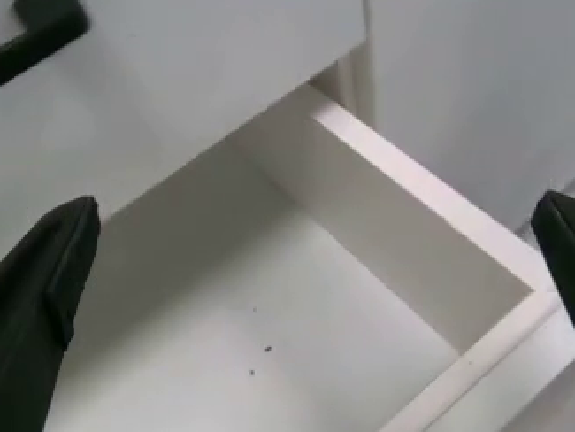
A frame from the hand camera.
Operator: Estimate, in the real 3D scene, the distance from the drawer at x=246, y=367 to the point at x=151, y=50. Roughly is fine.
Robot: 253 mm
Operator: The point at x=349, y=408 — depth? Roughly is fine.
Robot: 390 mm
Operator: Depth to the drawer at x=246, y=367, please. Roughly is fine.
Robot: 417 mm
